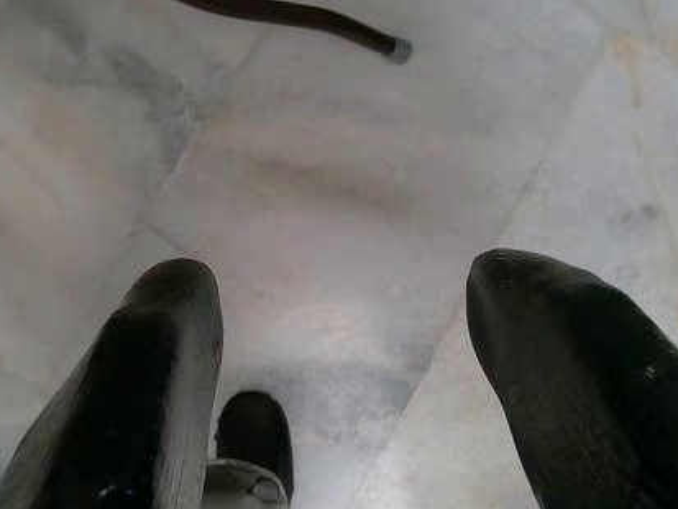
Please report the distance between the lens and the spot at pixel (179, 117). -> 68 cm
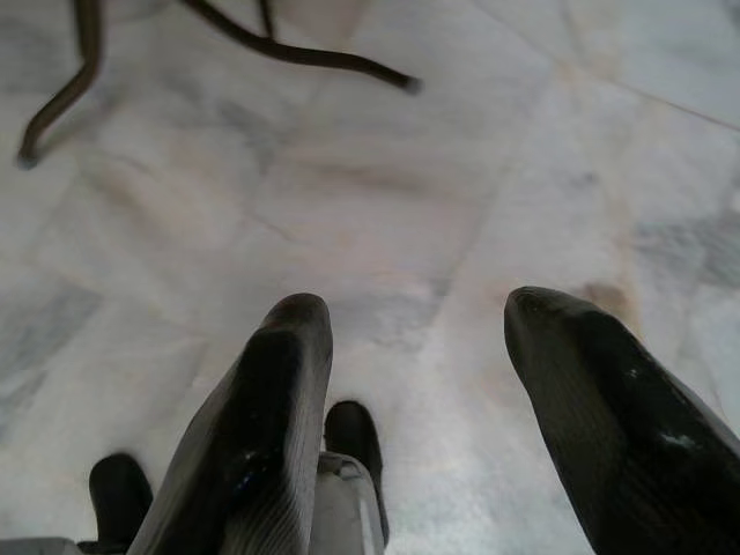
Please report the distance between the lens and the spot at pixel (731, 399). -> 64 cm
